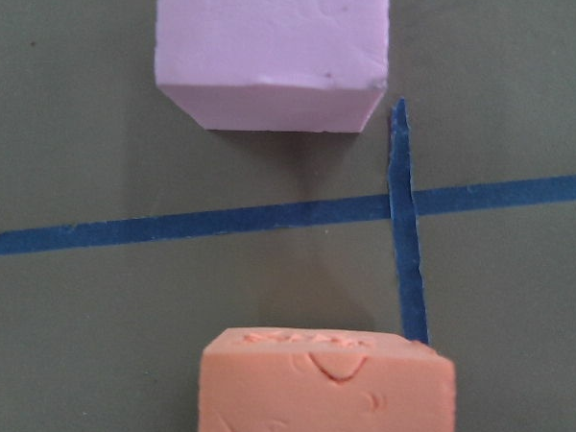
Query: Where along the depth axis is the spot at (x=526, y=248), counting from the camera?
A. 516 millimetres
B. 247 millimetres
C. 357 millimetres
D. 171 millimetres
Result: D
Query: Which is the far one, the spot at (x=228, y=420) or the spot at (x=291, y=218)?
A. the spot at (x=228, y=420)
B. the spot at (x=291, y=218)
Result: B
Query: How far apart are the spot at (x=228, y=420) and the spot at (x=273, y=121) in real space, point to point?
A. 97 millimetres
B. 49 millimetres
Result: A
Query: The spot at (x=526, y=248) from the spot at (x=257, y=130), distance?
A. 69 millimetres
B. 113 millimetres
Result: B
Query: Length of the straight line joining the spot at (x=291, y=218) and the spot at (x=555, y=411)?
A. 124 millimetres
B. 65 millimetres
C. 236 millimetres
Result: A
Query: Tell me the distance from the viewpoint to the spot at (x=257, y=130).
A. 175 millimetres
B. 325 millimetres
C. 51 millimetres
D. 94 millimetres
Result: A
